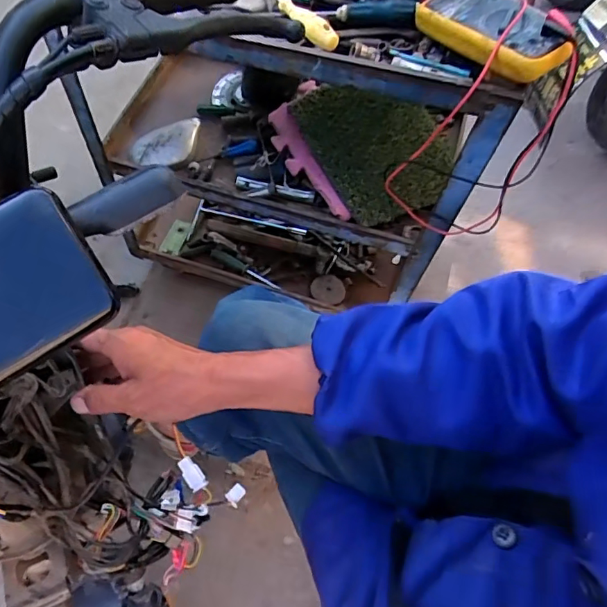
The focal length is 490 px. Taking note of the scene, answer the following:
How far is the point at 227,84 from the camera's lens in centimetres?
101.8

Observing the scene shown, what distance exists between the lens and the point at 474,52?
603 mm

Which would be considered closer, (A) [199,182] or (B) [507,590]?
(B) [507,590]

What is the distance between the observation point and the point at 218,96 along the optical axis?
995 mm

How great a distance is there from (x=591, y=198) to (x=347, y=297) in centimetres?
76.0

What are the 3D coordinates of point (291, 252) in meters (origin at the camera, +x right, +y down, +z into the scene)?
(-0.035, -0.121, 1.159)

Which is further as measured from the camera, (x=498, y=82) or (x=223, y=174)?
(x=223, y=174)

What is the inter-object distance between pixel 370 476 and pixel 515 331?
0.208 meters

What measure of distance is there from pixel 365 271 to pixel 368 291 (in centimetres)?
6.3

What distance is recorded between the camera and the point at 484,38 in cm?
57.6

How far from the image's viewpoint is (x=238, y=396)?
395mm

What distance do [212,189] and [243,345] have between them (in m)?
0.455

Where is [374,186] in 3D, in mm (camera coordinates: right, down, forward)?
(115, -199, 857)

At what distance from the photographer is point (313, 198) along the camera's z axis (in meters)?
0.890

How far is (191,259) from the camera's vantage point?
112.0 cm

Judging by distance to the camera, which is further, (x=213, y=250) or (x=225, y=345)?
(x=213, y=250)

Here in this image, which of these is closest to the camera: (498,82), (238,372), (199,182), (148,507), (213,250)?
(238,372)

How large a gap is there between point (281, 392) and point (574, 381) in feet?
0.649

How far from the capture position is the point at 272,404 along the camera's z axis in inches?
15.86

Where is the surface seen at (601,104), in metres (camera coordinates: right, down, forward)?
(0.707, -0.482, 1.295)

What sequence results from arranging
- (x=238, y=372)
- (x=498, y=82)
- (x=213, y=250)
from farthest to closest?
(x=213, y=250), (x=498, y=82), (x=238, y=372)

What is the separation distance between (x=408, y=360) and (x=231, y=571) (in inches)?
30.29

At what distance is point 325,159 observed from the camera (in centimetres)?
88.5
